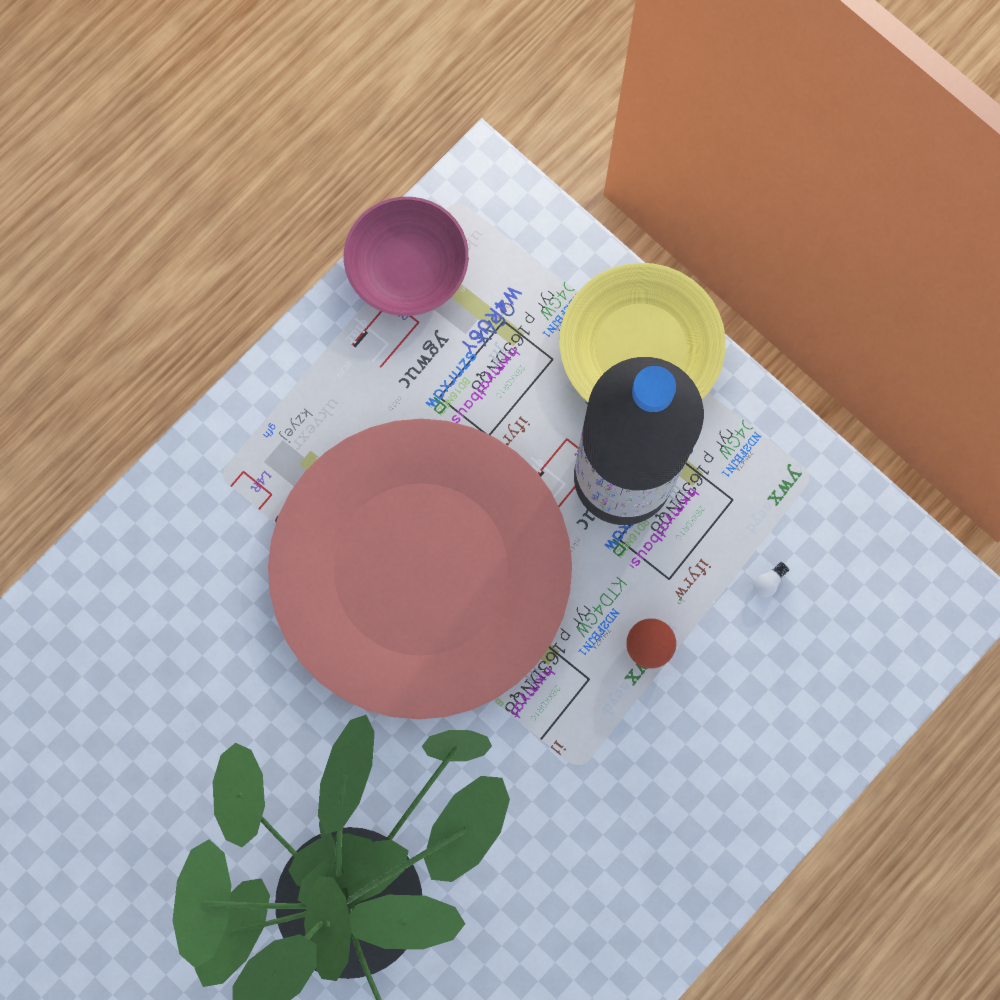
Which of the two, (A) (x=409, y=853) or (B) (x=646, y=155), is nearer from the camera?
(A) (x=409, y=853)

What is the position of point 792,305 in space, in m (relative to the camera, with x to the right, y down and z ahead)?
(0.353, -0.235, 2.067)

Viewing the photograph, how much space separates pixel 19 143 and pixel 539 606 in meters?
1.185

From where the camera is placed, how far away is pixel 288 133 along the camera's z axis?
2281 millimetres

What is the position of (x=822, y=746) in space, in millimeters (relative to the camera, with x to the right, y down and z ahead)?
(277, 212, 1473)

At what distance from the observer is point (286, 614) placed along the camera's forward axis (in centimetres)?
147.8

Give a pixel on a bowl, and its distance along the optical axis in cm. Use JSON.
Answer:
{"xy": [406, 256], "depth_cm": 155.3}

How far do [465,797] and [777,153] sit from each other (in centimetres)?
92.5

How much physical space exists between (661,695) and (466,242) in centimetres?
43.6

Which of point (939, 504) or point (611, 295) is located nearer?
point (611, 295)

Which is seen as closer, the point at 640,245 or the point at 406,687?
the point at 406,687

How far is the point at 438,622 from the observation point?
1.489 m

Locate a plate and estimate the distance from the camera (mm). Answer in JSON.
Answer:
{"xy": [420, 568], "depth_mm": 1498}

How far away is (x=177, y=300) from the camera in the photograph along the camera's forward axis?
223.6 centimetres

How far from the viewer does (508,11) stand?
231.5cm

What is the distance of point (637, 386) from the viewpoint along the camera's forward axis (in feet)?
3.979

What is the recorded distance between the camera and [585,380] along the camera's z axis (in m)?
1.519

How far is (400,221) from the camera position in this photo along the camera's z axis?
5.095ft

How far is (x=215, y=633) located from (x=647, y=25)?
0.772 m
